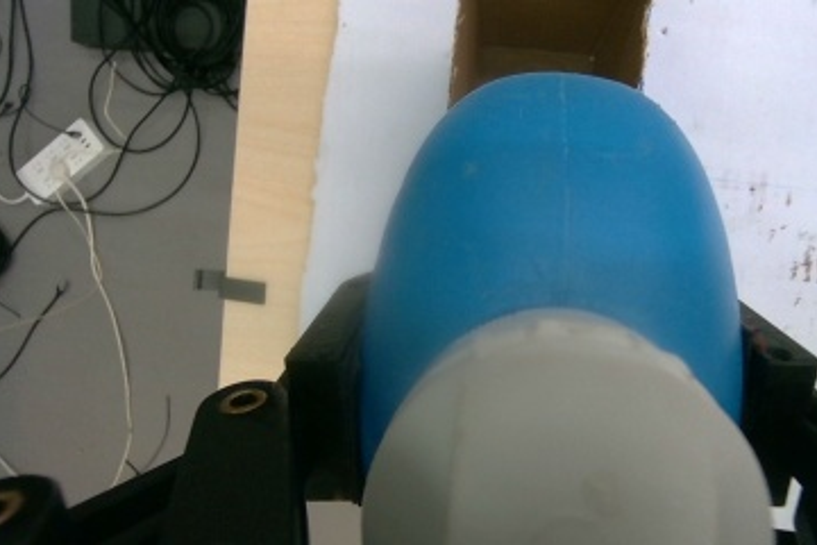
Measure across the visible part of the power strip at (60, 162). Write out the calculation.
True size ≈ 9.7 cm
Opposite edges: (48, 147), (76, 180)
Apparent size = sqrt((76 - 48)^2 + (180 - 147)^2) = 43 px
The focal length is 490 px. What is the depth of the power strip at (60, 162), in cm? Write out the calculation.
Distance from the camera = focal length * true size / apparent size = 490 * 9.7 / 43 = 110.5 cm
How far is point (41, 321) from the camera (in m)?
1.176
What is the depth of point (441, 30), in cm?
42.0
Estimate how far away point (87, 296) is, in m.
1.162
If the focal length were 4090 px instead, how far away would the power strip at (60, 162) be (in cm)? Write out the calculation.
Distance from the camera = focal length * true size / apparent size = 4090 * 9.7 / 43 = 922.6 cm
